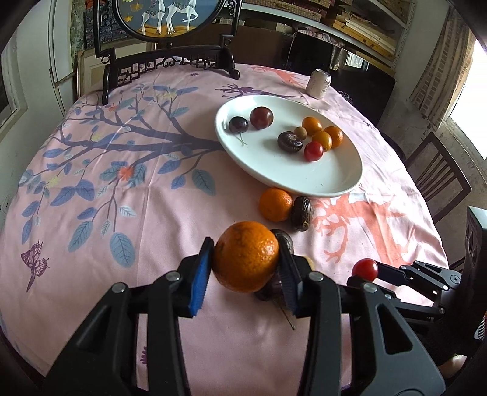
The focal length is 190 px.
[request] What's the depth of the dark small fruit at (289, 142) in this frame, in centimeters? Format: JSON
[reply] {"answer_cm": 27.5}
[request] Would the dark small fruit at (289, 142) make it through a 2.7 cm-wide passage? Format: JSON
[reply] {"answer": false}
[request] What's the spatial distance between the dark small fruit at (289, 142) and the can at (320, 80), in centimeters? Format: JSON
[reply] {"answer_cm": 34.8}
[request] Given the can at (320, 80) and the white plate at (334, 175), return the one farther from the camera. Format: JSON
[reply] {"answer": "can"}
